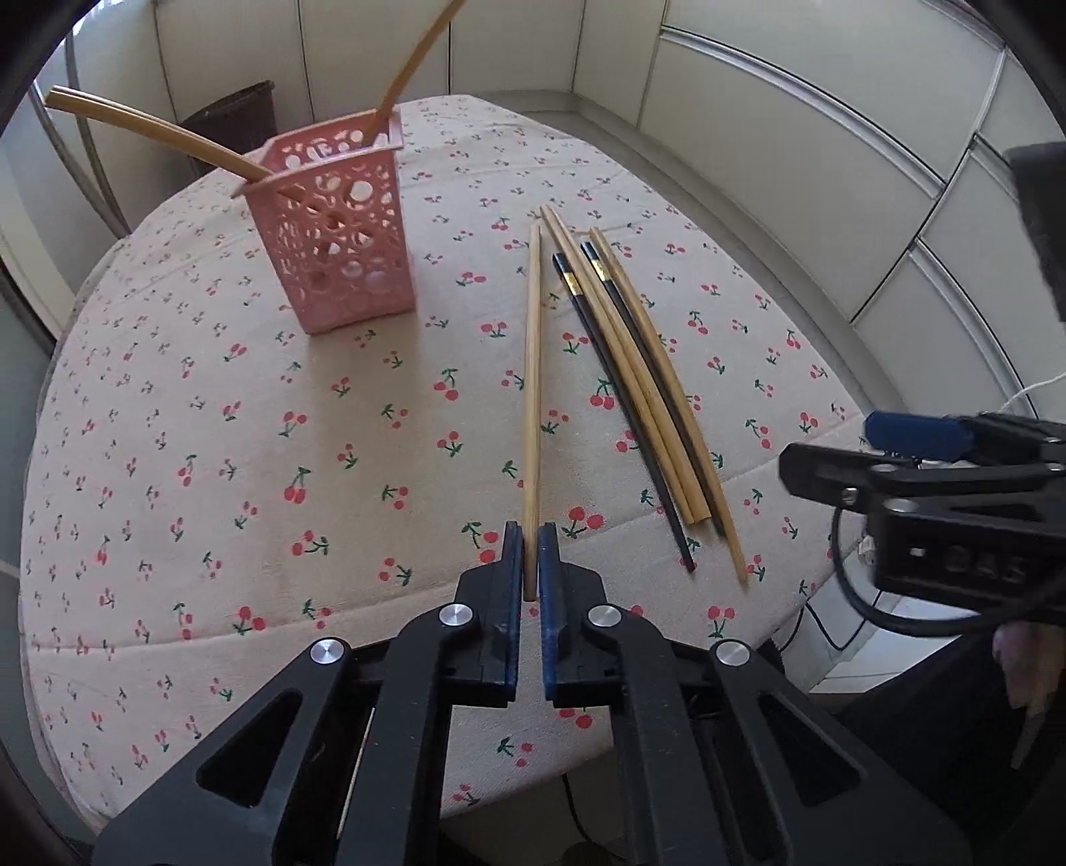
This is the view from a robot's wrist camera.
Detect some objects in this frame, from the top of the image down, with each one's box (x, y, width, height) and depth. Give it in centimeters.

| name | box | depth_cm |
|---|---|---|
| pink plastic basket | [234, 109, 180, 225] | 15.1 |
| black chopstick | [552, 253, 144, 319] | 24.4 |

